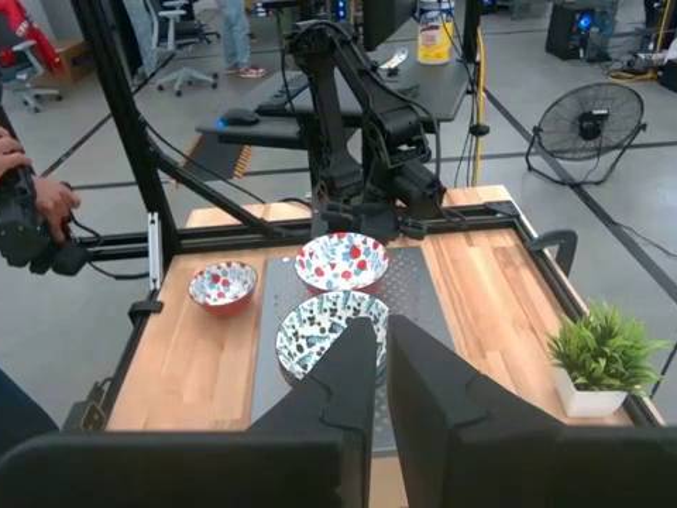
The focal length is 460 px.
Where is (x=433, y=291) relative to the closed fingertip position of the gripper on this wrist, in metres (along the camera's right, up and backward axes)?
(0.118, -0.031, -0.508)

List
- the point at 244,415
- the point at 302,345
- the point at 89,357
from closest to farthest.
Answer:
the point at 302,345
the point at 244,415
the point at 89,357

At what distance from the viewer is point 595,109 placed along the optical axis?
255.0cm

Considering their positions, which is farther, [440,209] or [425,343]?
[440,209]

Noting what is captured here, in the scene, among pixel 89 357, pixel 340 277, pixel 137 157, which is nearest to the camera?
pixel 340 277

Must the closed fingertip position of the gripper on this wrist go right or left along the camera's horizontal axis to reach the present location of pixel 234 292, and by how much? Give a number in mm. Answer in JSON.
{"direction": "left", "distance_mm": 198}

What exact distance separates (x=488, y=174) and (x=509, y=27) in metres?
3.952

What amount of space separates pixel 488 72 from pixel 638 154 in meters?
1.947

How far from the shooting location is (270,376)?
51.0 centimetres

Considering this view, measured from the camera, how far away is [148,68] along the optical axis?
4662 mm

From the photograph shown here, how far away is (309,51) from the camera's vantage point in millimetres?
769

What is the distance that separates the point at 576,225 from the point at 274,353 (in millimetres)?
2323

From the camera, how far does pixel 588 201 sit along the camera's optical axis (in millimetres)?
2598

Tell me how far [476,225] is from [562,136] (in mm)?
2087

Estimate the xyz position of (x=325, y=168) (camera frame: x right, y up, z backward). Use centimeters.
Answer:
(-2.6, 16.2, -87.4)

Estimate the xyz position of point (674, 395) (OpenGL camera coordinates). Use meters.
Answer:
(1.184, -0.498, -1.593)

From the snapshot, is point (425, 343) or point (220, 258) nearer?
point (425, 343)

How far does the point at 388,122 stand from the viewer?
680 millimetres

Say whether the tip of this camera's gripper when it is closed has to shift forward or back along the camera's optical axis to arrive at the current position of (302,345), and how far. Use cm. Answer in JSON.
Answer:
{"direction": "forward", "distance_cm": 36.8}

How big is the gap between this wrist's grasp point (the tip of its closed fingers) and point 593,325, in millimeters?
543

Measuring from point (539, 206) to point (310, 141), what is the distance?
180.2cm

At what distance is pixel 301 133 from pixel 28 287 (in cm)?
184.0

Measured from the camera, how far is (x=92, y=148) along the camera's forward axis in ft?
11.900

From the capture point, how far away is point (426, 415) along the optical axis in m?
0.071

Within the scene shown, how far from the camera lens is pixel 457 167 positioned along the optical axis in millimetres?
2851

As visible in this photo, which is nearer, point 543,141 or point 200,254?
point 200,254

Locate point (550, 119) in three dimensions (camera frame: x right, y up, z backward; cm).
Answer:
(122.5, 77.8, -263.3)
